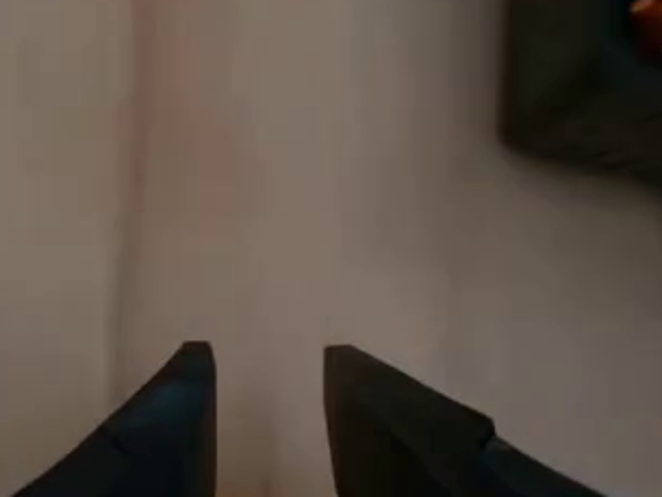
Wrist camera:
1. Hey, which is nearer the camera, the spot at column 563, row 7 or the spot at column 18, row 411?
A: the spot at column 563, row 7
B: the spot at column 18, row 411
B
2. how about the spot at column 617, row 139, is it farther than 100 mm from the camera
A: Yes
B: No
A
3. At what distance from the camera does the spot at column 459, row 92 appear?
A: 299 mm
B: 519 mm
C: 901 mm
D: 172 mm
D
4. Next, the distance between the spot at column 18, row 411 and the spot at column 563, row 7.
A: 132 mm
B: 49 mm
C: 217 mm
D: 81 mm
A
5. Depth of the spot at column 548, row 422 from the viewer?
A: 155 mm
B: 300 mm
A
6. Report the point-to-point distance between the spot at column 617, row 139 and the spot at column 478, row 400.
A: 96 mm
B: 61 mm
B
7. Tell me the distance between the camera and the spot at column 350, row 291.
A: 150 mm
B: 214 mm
A
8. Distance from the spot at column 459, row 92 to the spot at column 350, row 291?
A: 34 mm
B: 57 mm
B
